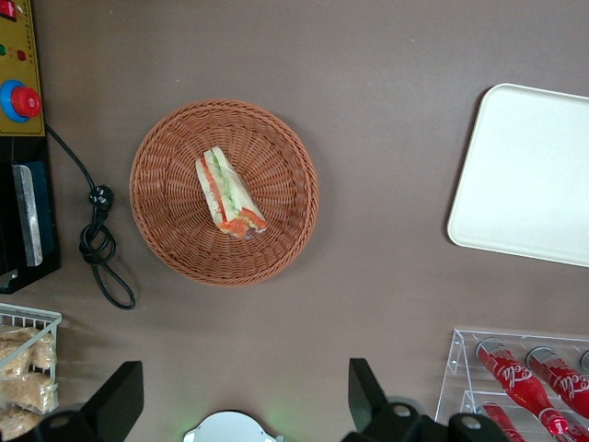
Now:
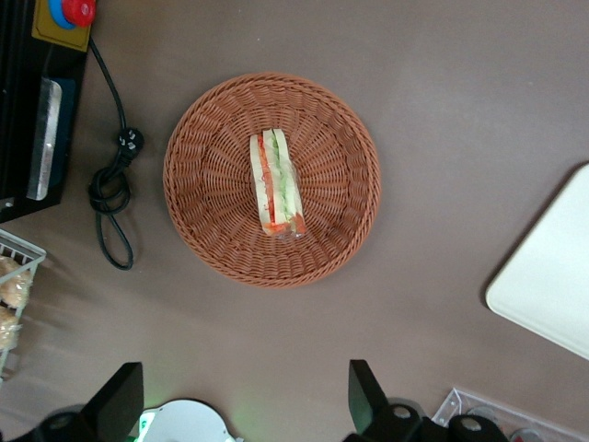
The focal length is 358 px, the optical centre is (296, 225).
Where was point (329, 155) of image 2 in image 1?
[265, 155]
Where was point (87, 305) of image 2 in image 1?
[109, 351]
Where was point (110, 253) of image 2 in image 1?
[114, 298]
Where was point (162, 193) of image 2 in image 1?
[138, 231]
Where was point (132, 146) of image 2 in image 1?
[104, 200]
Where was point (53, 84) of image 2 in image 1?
[22, 167]
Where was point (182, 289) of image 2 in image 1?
[184, 311]
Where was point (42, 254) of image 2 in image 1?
[58, 317]
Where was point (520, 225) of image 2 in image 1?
[453, 161]
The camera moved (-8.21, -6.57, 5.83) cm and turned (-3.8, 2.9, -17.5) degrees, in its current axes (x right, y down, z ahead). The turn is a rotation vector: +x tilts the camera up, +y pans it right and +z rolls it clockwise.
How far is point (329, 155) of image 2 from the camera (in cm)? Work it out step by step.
In image 1: (265, 155)
Lens distortion: small
With the camera's turn undone = (265, 155) rotated by (3.8, -2.9, 17.5) degrees = (273, 121)
Parallax in x = 273 - 329 = -56 px
Pixels from centre = 273 - 296 = -23 px
Depth = (focal length * move right - pixels from centre * move ahead) / parallax = (358 * (-8.21) - (-23) * 5.83) / (-56) = (-2939.18 - (-134.09)) / (-56) = -2805.09 / (-56) = 50.1 cm
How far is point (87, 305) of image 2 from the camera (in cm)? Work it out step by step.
In image 1: (109, 351)
Lens distortion: small
With the camera's turn undone = (109, 351) rotated by (3.8, -2.9, 17.5) degrees = (62, 264)
Parallax in y = 264 - 305 = -41 px
Pixels from centre = 264 - 225 = 39 px
Depth = (focal length * move down - pixels from centre * move ahead) / parallax = (358 * (-6.57) - 39 * 5.83) / (-41) = (-2352.06 - 227.37) / (-41) = -2579.43 / (-41) = 62.9 cm
